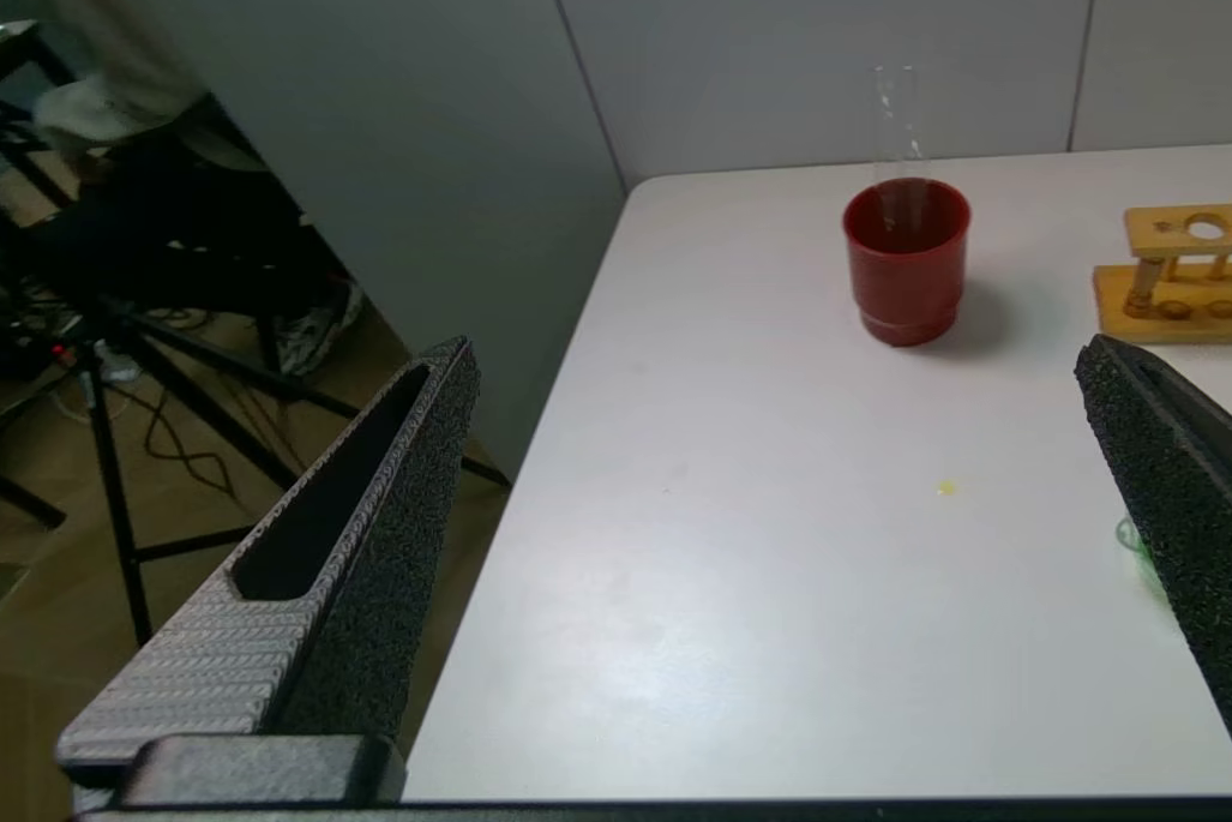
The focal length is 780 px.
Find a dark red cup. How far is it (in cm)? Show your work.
Position in the image: (918, 313)
Opposite edges: (906, 179), (906, 345)
Size in pixels = 345 - 179 = 166 px
Real size: about 11.3 cm
Distance from the camera = focal length * real size / size in pixels = 780 * 11.3 / 166 = 53.1 cm
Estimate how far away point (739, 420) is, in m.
0.53
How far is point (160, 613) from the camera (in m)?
1.48
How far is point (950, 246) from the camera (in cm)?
47.3
